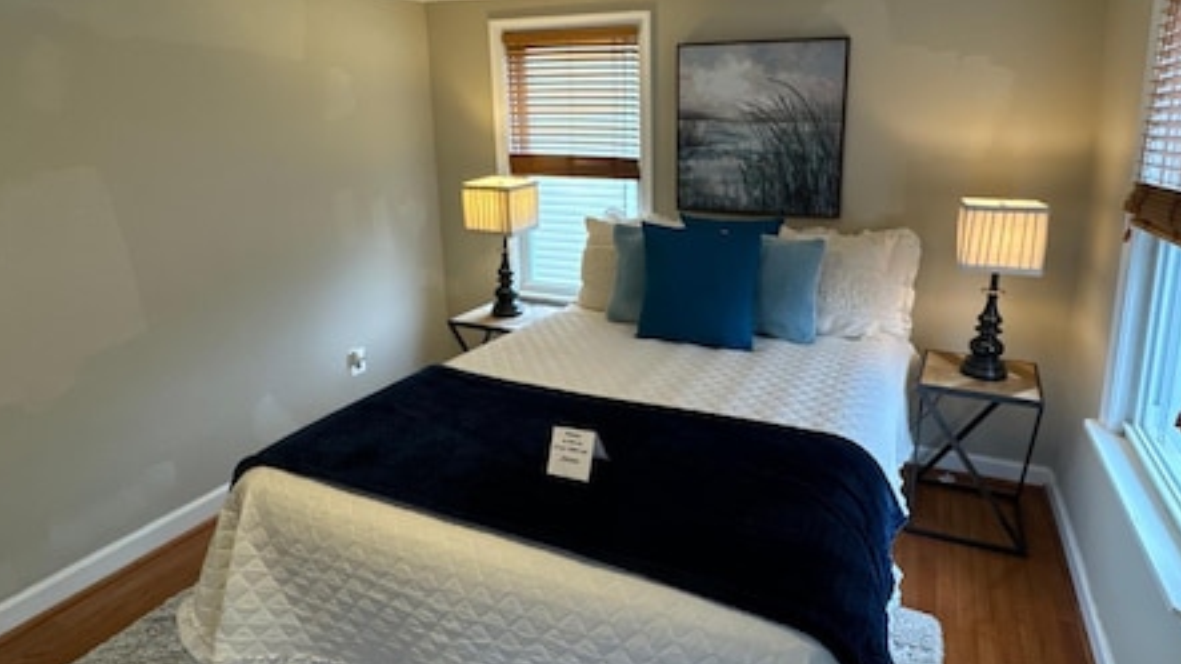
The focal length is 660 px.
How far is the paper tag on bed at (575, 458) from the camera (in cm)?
160.1
